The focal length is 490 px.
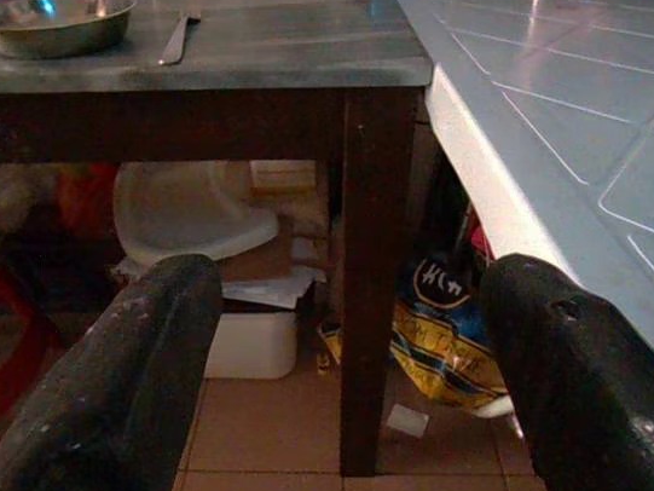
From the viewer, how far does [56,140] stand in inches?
17.70

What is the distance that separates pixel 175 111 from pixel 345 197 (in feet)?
0.573

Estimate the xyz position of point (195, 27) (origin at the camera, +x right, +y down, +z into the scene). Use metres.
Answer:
(-0.129, -0.215, 0.486)

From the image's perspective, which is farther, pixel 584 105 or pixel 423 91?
pixel 423 91

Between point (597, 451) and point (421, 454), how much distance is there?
0.881 m

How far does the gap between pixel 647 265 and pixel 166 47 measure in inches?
15.65

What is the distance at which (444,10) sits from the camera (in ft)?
1.825

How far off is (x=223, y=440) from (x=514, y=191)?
78.0cm

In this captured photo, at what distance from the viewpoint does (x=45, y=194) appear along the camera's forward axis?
1.029 m

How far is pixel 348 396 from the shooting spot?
699 millimetres

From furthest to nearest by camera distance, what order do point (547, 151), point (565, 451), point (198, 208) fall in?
point (198, 208) > point (547, 151) > point (565, 451)

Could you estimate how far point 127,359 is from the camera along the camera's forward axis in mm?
64

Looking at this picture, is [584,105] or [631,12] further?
[631,12]

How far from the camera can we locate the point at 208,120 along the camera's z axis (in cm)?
43.8

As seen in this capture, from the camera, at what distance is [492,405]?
796 mm

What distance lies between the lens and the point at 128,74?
38.9 centimetres

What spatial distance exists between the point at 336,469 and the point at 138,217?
1.891 feet

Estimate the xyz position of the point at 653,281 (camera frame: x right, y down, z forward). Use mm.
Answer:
(121, 13, 181)

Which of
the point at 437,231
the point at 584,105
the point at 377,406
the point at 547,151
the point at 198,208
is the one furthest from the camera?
the point at 437,231

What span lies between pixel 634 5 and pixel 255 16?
0.426 metres

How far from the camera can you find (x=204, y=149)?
0.455 m

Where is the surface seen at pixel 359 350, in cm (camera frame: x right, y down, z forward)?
(4.3, 13.4, 62.7)

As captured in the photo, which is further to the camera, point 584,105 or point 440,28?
point 440,28
